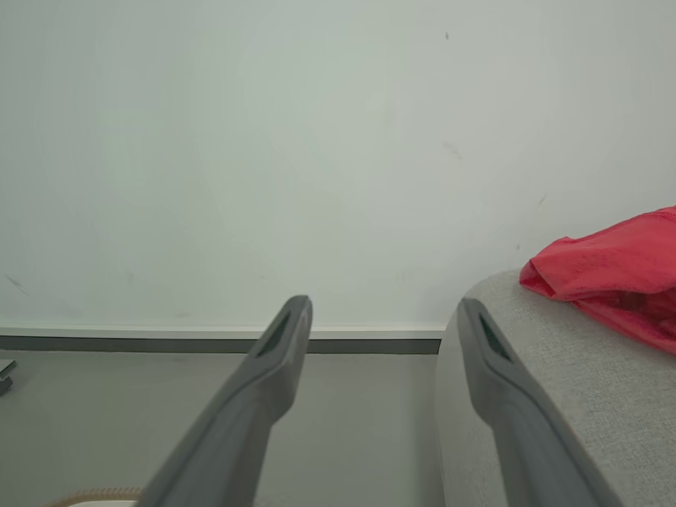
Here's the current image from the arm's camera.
distance from camera to pixel (421, 275)?
A: 1.165 meters
B: 1.926 meters
C: 0.705 meters
D: 3.185 meters
C
Is pixel (14, 339) farther from the camera than pixel (104, 53), or is it the other way around?
A: pixel (104, 53)
B: pixel (14, 339)
B
Does the camera see pixel (147, 278) at a greater distance than pixel (579, 235)?
A: No
B: Yes
B
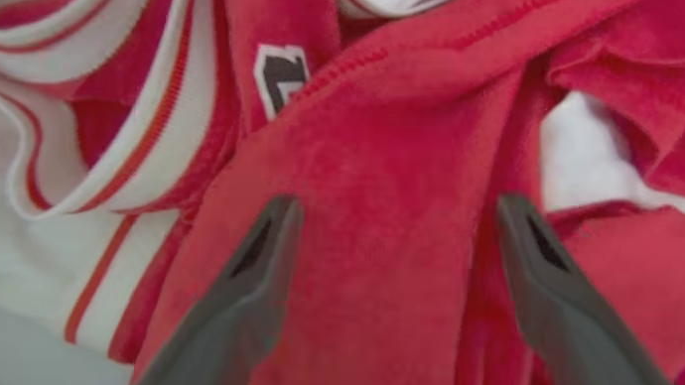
distance from camera to pixel (600, 341)?
A: 0.036 meters
B: 0.065 meters
B
Is pixel (14, 311) farther from the camera than pixel (522, 213), or is it the other way around?
A: pixel (522, 213)
B: pixel (14, 311)
B
Does the camera see pixel (624, 381) at a greater distance than pixel (20, 289)?
A: No
B: Yes
A
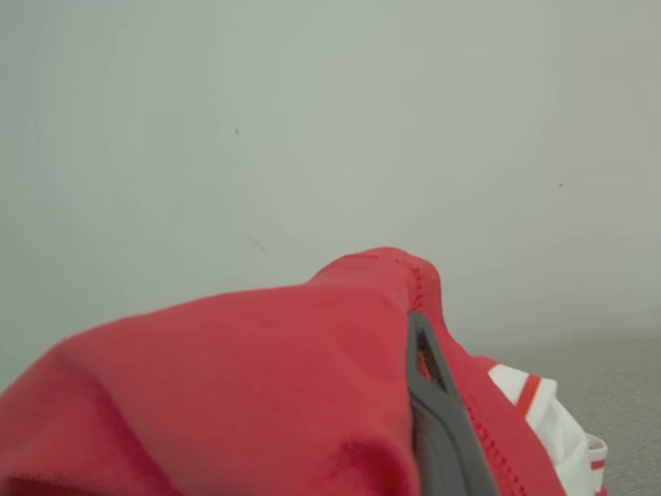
distance from camera to pixel (539, 285)?
A: 0.758 meters
B: 3.094 meters
C: 1.531 meters
D: 6.250 meters
A
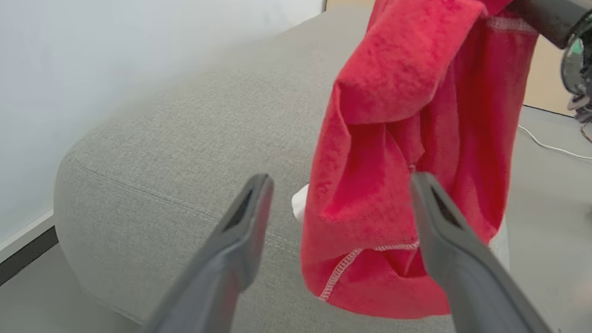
distance from camera to pixel (435, 165)?
A: 0.224 meters
B: 0.109 meters
A
